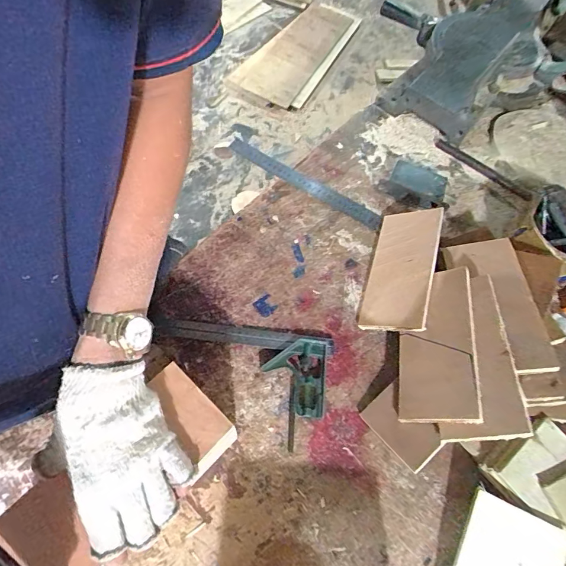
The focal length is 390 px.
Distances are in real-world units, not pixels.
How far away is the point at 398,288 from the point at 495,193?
295mm

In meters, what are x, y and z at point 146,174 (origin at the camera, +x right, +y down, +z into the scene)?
(-0.116, -0.092, 0.330)

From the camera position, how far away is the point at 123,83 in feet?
0.77

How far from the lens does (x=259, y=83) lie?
173.9 cm

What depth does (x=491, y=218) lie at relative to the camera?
24.03 inches

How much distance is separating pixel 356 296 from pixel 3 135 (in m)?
0.45

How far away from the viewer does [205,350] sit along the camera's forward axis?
0.51 metres

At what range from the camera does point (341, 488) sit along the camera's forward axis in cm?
44.4

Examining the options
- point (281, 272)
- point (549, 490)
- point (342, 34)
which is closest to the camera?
point (549, 490)

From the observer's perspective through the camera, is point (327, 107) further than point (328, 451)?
Yes

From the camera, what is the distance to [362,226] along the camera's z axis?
0.62 m

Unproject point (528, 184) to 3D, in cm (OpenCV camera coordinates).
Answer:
(39.0, -15.6, 61.7)

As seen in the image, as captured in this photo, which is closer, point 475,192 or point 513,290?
point 513,290

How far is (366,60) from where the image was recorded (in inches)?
77.85

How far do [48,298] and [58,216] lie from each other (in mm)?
66

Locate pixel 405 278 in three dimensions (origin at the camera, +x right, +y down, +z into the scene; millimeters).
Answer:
(166, -6, 526)

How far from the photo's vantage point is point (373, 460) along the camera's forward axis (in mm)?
460

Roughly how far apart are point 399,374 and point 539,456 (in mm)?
166

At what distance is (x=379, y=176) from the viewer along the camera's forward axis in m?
0.67

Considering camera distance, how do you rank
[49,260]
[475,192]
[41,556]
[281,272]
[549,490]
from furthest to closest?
[475,192]
[281,272]
[549,490]
[41,556]
[49,260]

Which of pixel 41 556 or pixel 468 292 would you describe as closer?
pixel 41 556

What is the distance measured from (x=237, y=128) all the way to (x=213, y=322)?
4.279 feet

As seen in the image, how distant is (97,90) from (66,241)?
10.6 cm
